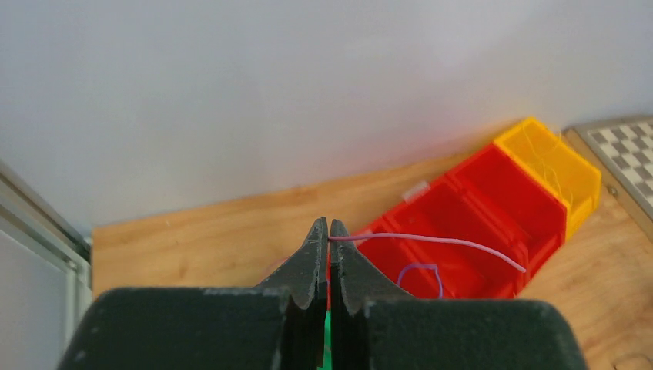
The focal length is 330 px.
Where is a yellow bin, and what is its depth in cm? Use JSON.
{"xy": [554, 165], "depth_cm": 56.0}
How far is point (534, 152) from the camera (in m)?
0.572
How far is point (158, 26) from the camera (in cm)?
24.4
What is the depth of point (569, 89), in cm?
54.0
